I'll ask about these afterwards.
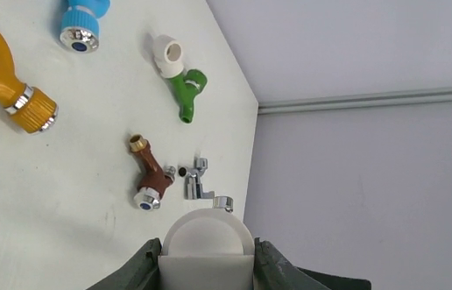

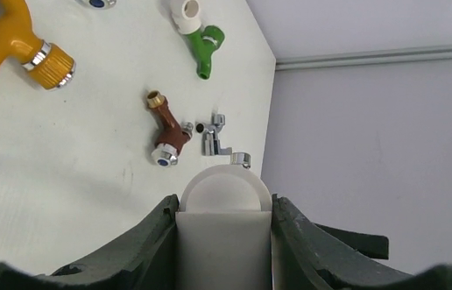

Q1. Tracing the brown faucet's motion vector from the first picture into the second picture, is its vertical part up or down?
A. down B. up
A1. B. up

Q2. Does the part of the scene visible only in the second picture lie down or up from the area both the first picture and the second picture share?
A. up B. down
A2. B. down

